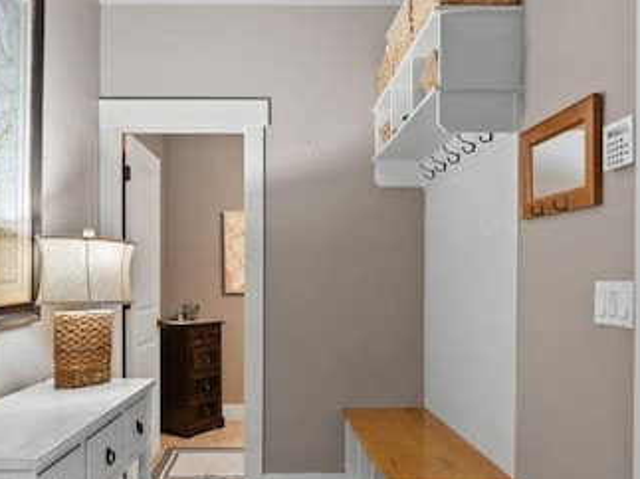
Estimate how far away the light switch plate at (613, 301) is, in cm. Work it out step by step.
Opposite edges: (613, 280), (613, 327)
Physical span: about 11.2 cm
Span in the image = 327 - 280 = 47 px
Focal length: about 670 px
Depth = focal length * physical span / span in the image = 670 * 11.2 / 47 = 159.7 cm
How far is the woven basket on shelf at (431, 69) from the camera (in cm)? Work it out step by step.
Opposite edges: (430, 51), (430, 92)
Physical span: about 14.1 cm
Span in the image = 92 - 51 = 41 px
Depth = focal length * physical span / span in the image = 670 * 14.1 / 41 = 230.4 cm
